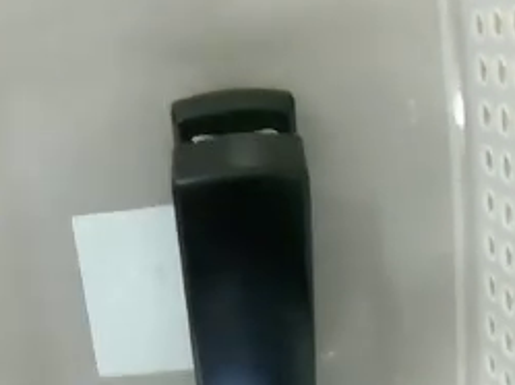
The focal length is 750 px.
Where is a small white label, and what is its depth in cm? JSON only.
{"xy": [127, 292], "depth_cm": 21.7}
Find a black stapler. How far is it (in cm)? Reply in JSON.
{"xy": [245, 311], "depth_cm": 16.6}
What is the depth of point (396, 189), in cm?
20.4
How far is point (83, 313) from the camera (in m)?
0.22
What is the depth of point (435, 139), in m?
0.20
